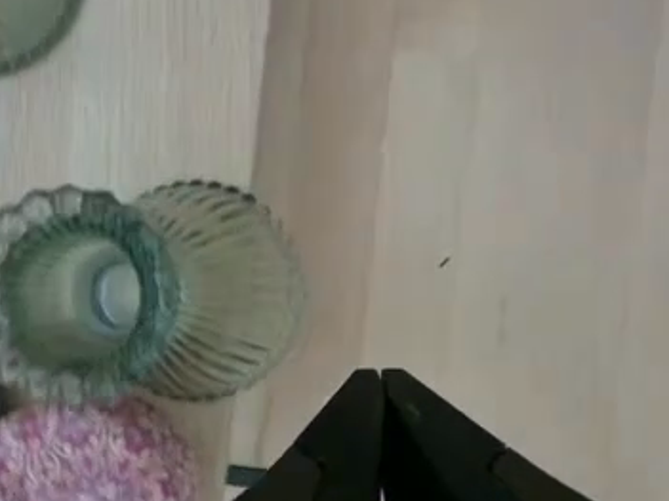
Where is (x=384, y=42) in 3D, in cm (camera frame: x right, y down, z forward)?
(2.7, -11.4, 34.8)

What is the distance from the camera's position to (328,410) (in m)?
0.09

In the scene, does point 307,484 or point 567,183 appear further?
point 567,183

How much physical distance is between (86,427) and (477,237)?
238mm

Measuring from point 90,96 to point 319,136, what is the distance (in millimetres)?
161

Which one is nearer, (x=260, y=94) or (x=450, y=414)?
(x=450, y=414)

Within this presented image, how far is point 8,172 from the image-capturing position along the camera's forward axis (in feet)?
0.66

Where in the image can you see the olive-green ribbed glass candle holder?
[132,292]

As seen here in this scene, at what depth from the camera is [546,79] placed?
34.3 cm

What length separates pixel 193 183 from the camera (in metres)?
0.20

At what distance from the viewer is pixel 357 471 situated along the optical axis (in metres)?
0.07

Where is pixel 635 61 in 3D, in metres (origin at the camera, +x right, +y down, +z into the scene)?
(0.162, -0.101, 0.342)

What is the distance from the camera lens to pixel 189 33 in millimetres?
203

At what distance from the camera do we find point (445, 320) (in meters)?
0.34

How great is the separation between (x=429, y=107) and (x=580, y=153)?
3.35 inches

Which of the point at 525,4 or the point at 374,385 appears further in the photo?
the point at 525,4

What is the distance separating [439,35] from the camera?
34.7cm

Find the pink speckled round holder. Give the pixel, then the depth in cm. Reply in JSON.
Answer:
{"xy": [77, 461], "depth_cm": 15.5}

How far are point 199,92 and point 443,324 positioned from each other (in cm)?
19.4
